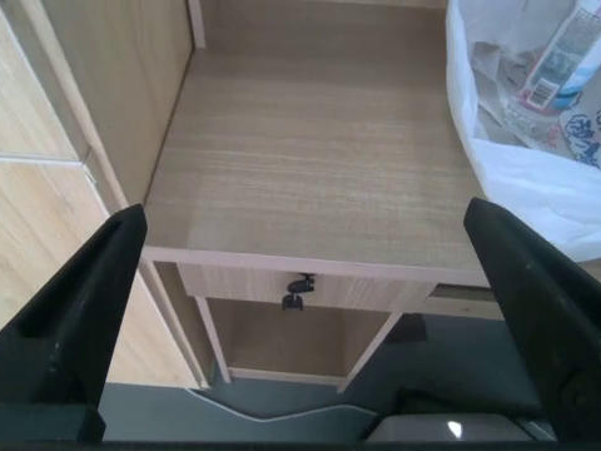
Q1. What depth would a depth sensor at the camera report for pixel (x=371, y=184), in cm? No need to be exact. Digits only.
A1. 45

Q2. Could you estimate how much farther pixel (x=282, y=226) is from the camera than pixel (x=46, y=182), in cm? No need to be exact. Digits only.
A2. 9

Q3. Which of pixel (x=427, y=381) and pixel (x=564, y=24) is at the greater distance from the camera?
A3. pixel (x=427, y=381)

Q4. Where along the depth axis is pixel (x=205, y=290), counting from the camera, in cm? No need to be exact. Digits only.
A4. 49

Q5. Need depth of pixel (x=200, y=21) from the camera. [cm] No need to be exact. Digits only.
A5. 53

